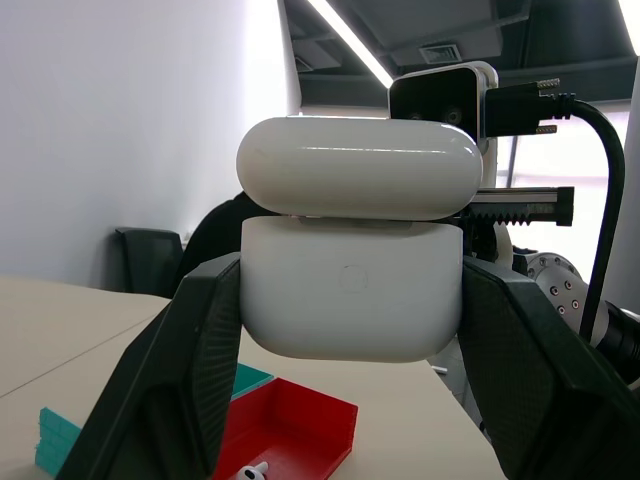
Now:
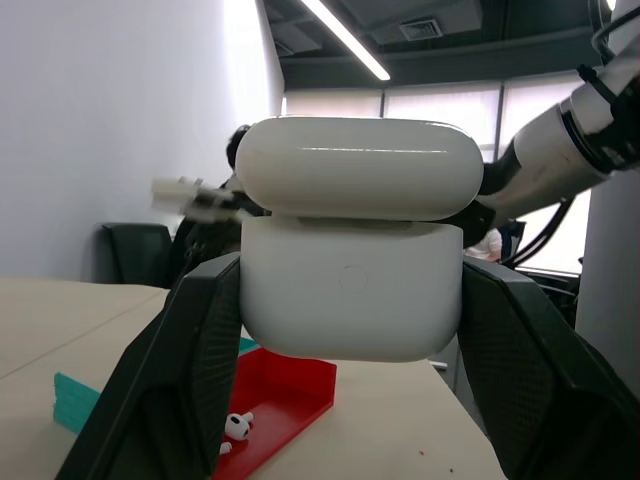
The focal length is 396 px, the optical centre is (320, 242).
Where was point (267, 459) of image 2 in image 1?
out of view
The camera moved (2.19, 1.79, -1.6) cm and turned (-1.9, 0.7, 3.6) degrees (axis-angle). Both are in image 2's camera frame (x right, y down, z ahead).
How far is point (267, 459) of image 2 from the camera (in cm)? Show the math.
Match in image 1: out of view, so can't triangulate
Depth ≈ 26.9 cm
